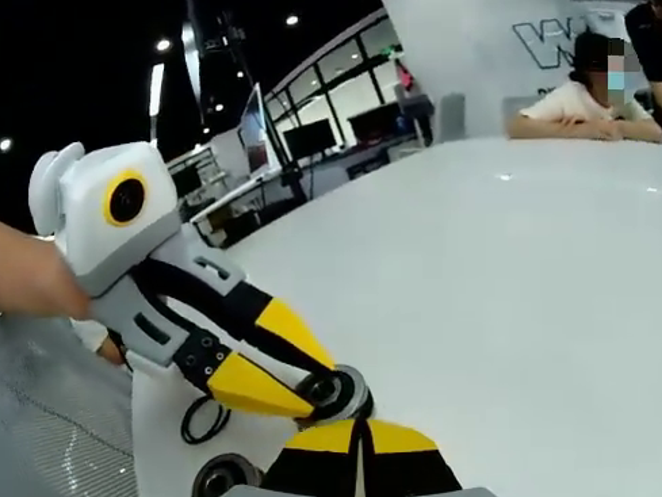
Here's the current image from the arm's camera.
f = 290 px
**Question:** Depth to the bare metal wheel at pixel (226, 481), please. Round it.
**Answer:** 4 inches.

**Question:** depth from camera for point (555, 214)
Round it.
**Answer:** 9 inches.

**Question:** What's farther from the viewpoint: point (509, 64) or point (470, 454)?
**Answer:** Point (509, 64).

